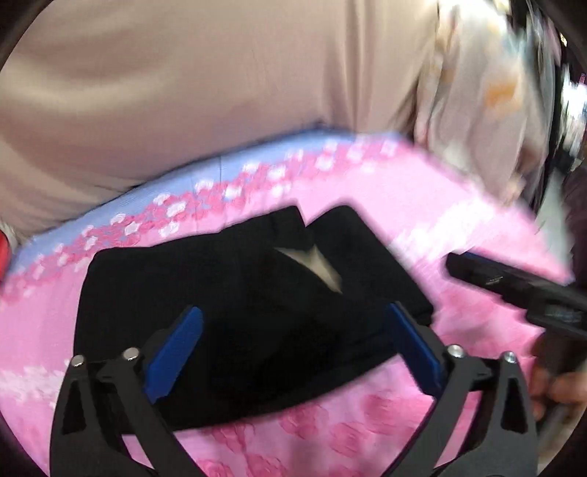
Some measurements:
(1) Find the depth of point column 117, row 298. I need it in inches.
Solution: 7.4 inches
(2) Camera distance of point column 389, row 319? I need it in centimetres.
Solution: 10.7 centimetres
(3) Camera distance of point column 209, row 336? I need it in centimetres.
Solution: 16.6 centimetres
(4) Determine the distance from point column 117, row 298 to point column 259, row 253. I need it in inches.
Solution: 6.8 inches
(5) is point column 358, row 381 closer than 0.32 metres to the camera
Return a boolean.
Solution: true
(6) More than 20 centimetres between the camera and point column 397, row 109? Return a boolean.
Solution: true
